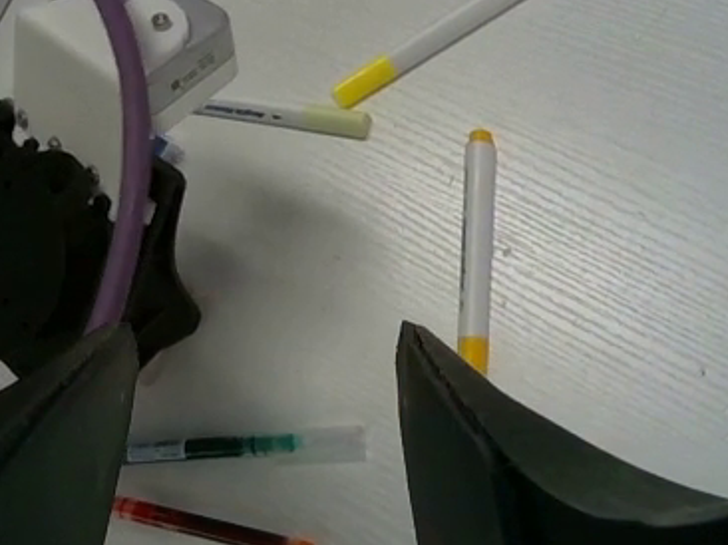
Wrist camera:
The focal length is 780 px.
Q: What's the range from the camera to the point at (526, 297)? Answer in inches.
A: About 13.4 inches
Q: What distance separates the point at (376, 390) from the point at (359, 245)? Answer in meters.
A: About 0.067 meters
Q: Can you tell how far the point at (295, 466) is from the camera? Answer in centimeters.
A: About 35.0 centimeters
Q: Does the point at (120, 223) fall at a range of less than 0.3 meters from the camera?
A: Yep
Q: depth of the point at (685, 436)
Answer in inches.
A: About 12.5 inches
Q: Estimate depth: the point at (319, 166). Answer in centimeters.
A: About 37.3 centimeters
